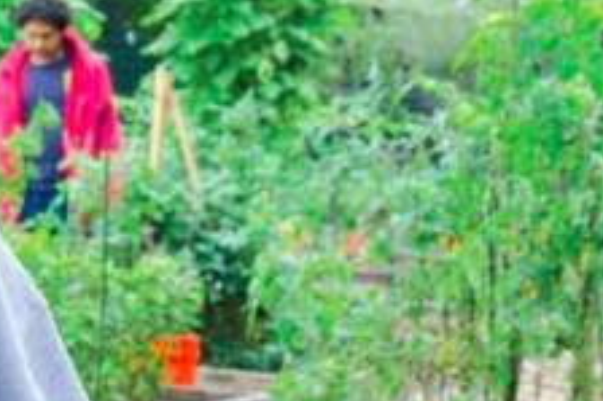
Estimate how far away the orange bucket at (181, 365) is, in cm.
820.3
